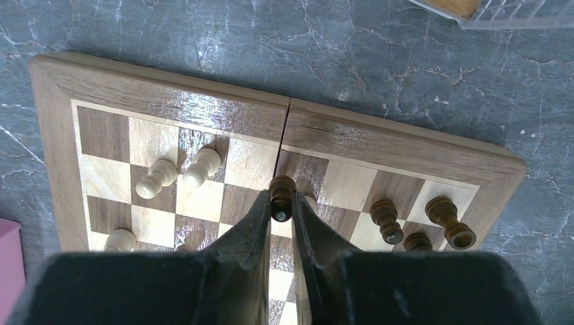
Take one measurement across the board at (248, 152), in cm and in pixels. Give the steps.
Physical size ~ 28.1 cm
Edge pixels: (45, 151), (512, 155)
Apparent size = sqrt((512 - 45)**2 + (155 - 151)**2) = 467 px
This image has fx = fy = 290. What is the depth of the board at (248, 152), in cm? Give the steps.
Depth = focal length * physical size / apparent size = 290 * 28.1 / 467 = 17.4 cm
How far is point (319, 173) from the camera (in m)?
0.17
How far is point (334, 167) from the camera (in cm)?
17.2
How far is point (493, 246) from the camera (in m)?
0.22
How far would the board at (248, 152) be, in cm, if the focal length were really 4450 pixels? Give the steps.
Depth = focal length * physical size / apparent size = 4450 * 28.1 / 467 = 267.8 cm
